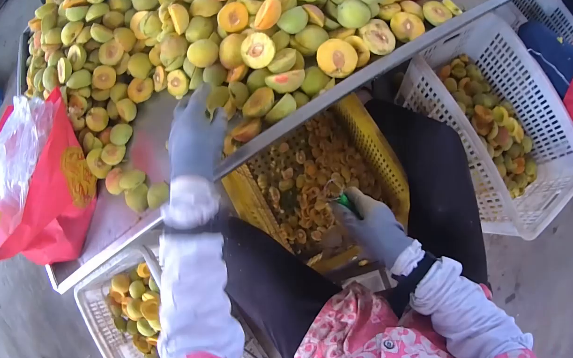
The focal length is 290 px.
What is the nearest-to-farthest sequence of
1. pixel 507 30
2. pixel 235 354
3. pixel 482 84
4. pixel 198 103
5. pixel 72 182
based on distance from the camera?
1. pixel 235 354
2. pixel 198 103
3. pixel 72 182
4. pixel 507 30
5. pixel 482 84

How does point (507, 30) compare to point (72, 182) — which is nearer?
point (72, 182)

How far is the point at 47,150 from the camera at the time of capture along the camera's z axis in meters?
0.349

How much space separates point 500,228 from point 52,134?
992 millimetres

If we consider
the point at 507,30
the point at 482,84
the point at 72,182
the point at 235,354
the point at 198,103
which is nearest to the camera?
the point at 235,354

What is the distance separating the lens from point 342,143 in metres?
0.845

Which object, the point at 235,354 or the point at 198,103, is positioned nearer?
the point at 235,354

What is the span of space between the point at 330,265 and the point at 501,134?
25.71 inches

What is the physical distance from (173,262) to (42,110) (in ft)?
1.297

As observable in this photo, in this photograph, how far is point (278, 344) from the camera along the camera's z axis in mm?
461

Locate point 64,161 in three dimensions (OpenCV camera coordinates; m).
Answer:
(-0.416, -0.035, 0.423)

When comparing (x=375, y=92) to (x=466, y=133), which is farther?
(x=375, y=92)

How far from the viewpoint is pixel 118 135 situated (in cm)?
52.1

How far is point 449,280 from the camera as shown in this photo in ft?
1.054

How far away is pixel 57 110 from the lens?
1.298ft

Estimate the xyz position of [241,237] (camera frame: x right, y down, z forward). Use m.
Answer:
(-0.082, 0.106, 0.514)

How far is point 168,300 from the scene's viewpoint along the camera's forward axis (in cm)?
29.2

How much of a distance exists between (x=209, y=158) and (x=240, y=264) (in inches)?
8.71

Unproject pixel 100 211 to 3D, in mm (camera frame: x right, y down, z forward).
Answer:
(-409, 71, 540)

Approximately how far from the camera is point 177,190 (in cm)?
33.0

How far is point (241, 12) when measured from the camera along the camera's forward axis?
0.449 metres

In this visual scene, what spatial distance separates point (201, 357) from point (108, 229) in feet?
1.374

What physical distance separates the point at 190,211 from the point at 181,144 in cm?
9.8
